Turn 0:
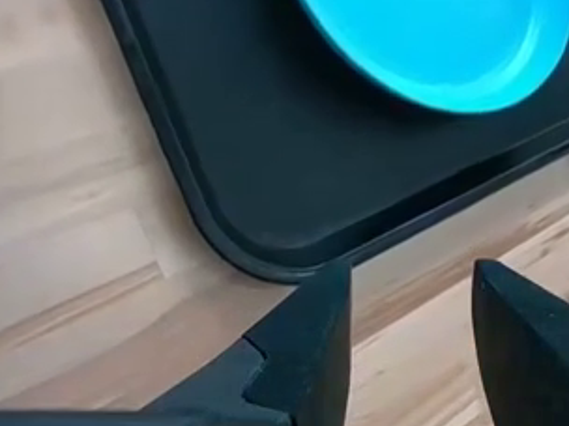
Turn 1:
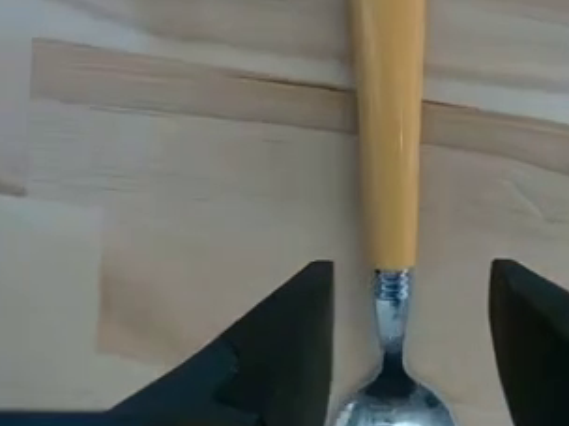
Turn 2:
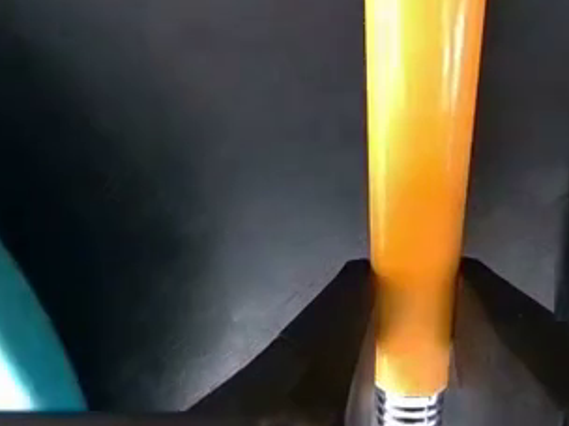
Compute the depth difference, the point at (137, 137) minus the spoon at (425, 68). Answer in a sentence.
The difference in camera distance, the point at (137, 137) minus the spoon at (425, 68), is 1.5 in.
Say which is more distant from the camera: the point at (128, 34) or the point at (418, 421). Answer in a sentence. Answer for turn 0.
Ranking the point at (128, 34) and the point at (418, 421) by depth, the farther comes out as the point at (418, 421).
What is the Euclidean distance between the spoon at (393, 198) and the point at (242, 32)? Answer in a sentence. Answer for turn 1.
The distance of the spoon at (393, 198) from the point at (242, 32) is about 2.4 in.
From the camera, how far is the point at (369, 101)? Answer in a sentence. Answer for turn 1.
The point at (369, 101) appears at a camera distance of 6.3 in.
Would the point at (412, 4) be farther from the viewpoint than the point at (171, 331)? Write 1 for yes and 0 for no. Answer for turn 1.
0
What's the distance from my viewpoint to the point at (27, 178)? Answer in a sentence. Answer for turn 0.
The picture puts the point at (27, 178) at a depth of 12.9 in.
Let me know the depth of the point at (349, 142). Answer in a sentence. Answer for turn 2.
As far as I can tell, the point at (349, 142) is 4.4 in from the camera.
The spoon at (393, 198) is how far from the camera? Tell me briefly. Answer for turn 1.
The camera depth at the spoon at (393, 198) is 6.5 in.
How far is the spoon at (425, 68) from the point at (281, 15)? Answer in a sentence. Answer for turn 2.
The spoon at (425, 68) and the point at (281, 15) are 1.3 in apart.
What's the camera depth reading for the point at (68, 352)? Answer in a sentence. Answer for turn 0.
The point at (68, 352) appears at a camera distance of 12.9 in.
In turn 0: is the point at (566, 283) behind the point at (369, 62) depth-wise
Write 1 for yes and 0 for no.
1
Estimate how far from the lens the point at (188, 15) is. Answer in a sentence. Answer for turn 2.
Measured from the camera, the point at (188, 15) is 4.3 in away.
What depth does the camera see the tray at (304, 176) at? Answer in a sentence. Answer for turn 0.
Relative to the camera, the tray at (304, 176) sits at a depth of 15.1 in.
